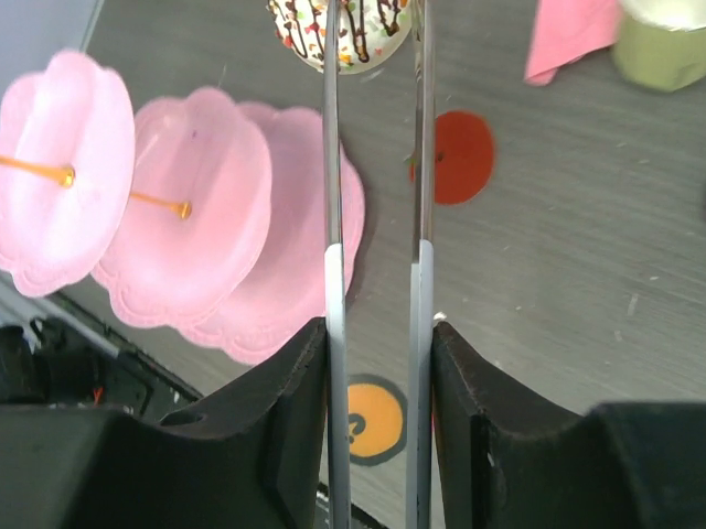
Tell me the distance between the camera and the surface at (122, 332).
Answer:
0.588 metres.
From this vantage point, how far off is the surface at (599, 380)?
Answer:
0.354 metres.
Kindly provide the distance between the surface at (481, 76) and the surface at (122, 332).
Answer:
0.492 metres.
